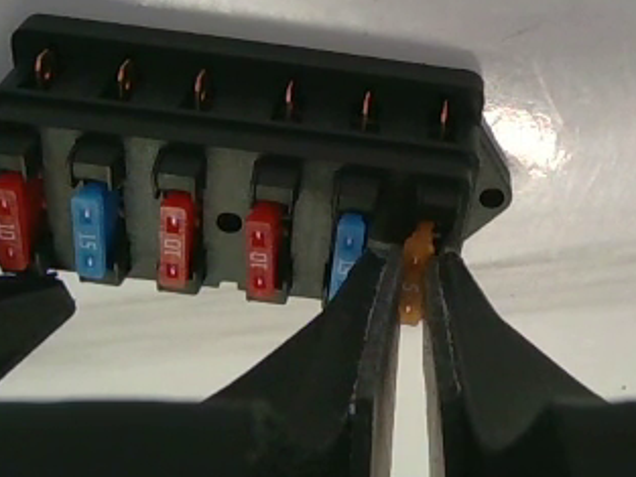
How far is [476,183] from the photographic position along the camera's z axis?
148 millimetres

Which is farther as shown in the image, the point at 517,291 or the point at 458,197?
the point at 517,291

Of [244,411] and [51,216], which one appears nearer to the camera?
[244,411]

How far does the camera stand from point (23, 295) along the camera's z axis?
15.9 cm

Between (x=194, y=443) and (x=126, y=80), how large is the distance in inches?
5.12

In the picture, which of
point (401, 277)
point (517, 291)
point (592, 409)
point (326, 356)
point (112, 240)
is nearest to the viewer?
point (592, 409)

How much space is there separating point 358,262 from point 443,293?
2.2 cm

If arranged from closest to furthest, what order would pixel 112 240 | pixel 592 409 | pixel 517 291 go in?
pixel 592 409 → pixel 112 240 → pixel 517 291

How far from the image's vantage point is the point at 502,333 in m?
0.099

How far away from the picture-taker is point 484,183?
0.162 m

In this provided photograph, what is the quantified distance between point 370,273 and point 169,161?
43 millimetres

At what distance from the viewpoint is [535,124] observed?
0.541ft

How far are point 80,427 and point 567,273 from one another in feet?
0.555

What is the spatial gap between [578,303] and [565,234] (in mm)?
23

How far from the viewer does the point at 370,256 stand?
138 mm

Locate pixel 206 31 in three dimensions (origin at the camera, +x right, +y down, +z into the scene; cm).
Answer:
(-2.2, -4.2, 16.1)

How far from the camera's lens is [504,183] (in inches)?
6.42

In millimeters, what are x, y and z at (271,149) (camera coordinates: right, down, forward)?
(-8, -16, 146)

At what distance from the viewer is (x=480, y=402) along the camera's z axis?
0.078 metres

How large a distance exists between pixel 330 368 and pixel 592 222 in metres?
0.110

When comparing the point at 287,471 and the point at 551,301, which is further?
the point at 551,301

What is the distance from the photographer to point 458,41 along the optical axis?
15.5 cm

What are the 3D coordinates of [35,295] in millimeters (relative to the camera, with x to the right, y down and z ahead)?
(-53, 10, 161)
